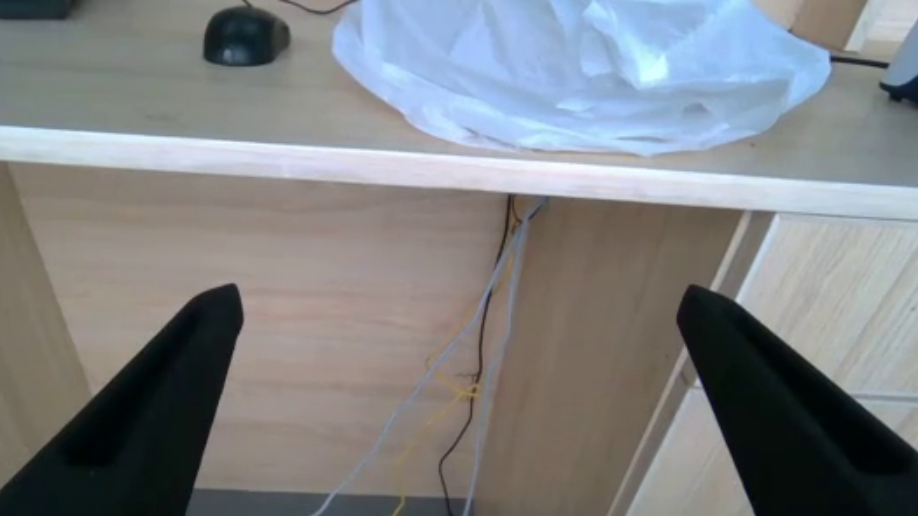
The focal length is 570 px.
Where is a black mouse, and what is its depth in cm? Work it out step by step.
Location: (245, 32)
Edges: (205, 35), (289, 35)
Span in pixels = 289 - 205 = 84 px
Real span ≈ 6.4 cm
Depth = focal length × real span / span in pixels = 570 × 6.4 / 84 = 43.4 cm
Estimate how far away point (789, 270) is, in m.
0.328
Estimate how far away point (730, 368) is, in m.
0.110
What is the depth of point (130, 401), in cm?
9.2
